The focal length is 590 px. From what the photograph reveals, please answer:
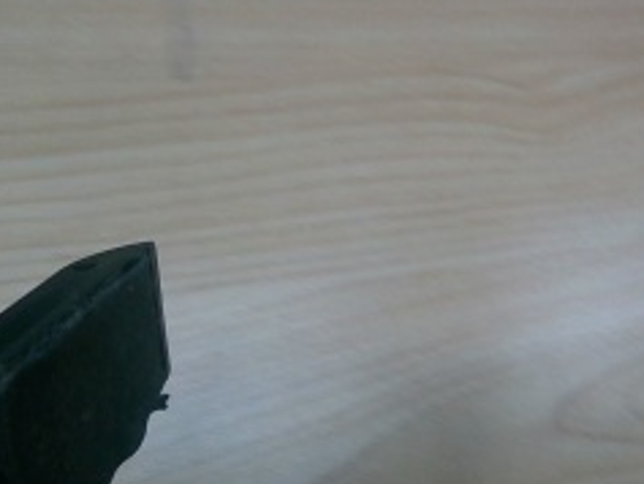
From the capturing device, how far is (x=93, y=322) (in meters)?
0.07

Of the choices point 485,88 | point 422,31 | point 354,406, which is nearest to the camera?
point 354,406

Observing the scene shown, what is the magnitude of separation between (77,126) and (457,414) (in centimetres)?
13.9

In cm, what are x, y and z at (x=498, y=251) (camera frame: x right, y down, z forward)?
(4.9, 0.3, 15.9)

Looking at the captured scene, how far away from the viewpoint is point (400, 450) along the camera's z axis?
0.405 feet

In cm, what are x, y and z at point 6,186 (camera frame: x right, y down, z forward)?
(-8.4, -1.5, 16.9)

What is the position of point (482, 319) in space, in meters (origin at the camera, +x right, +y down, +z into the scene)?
(0.040, 0.019, 0.145)

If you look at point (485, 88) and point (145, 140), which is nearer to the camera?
point (145, 140)

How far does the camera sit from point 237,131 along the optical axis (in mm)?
187

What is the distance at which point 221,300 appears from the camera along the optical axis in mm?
147

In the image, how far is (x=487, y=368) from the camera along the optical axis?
0.447ft

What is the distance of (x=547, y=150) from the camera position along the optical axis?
0.19 meters

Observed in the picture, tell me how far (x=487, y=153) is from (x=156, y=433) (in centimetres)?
12.5

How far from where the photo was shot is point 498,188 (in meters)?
0.17

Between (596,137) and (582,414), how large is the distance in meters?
0.10

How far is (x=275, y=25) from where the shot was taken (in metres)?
0.23

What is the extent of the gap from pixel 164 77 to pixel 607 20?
182mm

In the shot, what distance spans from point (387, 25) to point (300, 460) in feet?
0.56

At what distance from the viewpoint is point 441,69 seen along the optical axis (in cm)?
21.2

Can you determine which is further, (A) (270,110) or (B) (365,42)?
(B) (365,42)

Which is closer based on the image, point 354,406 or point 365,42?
point 354,406

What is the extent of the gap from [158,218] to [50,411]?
0.331 ft

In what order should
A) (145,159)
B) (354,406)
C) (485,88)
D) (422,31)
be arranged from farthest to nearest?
(422,31) → (485,88) → (145,159) → (354,406)
